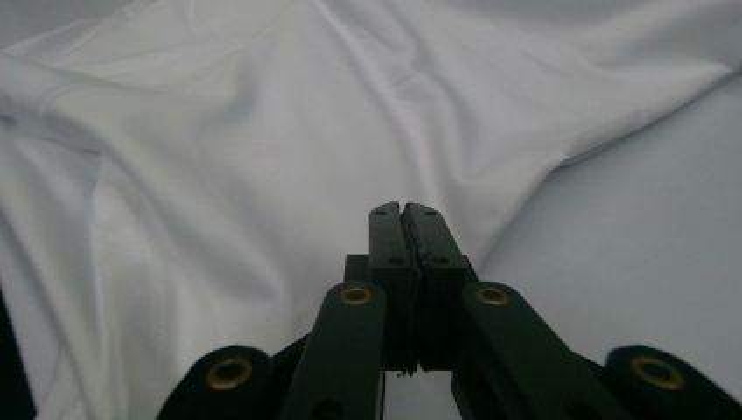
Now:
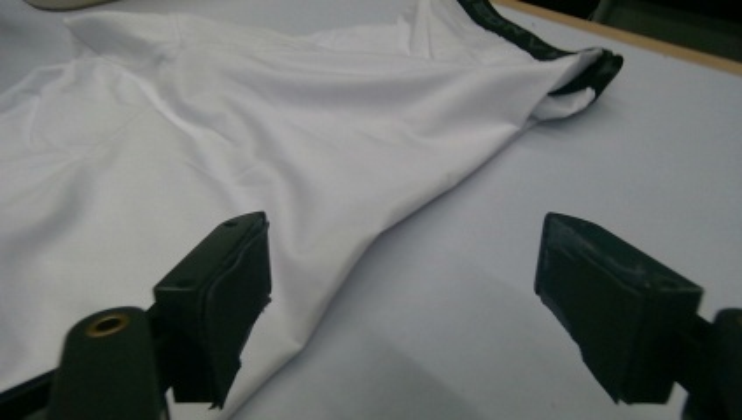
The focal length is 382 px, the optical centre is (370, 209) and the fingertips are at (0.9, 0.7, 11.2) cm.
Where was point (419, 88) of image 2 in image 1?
[601, 9]
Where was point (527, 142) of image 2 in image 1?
[733, 90]
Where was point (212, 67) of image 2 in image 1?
out of view
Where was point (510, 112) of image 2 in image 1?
[720, 52]
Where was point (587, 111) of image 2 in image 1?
out of view
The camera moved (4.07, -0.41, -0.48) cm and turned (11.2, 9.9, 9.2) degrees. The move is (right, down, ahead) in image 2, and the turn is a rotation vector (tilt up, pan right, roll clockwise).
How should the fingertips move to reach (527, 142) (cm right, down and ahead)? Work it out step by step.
Match in image 1: (733, 90)
Lens distortion: small
Corrected for the turn = (733, 90) rotated by (-11.2, -9.9, -9.2) degrees = (598, 136)
Disparity in x = 598 - 527 = 71 px
Pixels from centre = 598 - 370 = 228 px
Depth = (focal length × move right - pixels from centre × move ahead) / disparity = (382 × 4.07 - 228 × (-0.48)) / 71 = (1554.74 - (-109.44)) / 71 = 1664.18 / 71 = 23.4 cm
Right of the camera = (x - centre x) × depth / focal length = (527 - 370) × 23.4 / 382 = 9.6 cm
Down from the camera = (y - centre y) × depth / focal length = (142 - 209) × 23.4 / 382 = -4.1 cm
Offset = (right, down, depth) - fingertips = (9.6, -4.1, 23.4) - (0.9, 0.7, 11.2) = (8.7, -4.8, 12.2) cm
Between the fingers? no
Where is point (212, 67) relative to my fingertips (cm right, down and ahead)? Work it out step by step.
Match in image 1: out of view, so can't triangulate
Depth by eye ≈ 23.1 cm
Right of the camera = (x - centre x) × depth / focal length = (212 - 370) × 23.1 / 382 = -9.6 cm
Down from the camera = (y - centre y) × depth / focal length = (67 - 209) × 23.1 / 382 = -8.6 cm
Offset = (right, down, depth) - fingertips = (-9.6, -8.6, 23.1) - (0.9, 0.7, 11.2) = (-10.5, -9.3, 11.9) cm
Between the fingers? no
